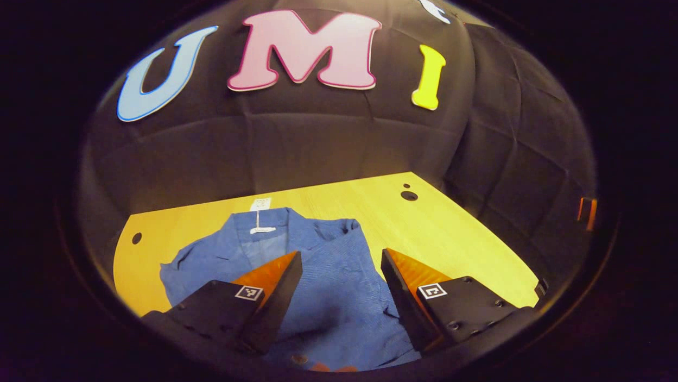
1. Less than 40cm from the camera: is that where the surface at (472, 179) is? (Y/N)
N
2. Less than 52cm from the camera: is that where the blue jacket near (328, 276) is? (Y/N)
Y
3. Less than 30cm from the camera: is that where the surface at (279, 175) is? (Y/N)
N
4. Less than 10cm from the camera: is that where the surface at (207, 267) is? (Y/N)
N
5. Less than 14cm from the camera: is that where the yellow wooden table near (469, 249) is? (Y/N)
N
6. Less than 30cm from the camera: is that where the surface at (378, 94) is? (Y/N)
N
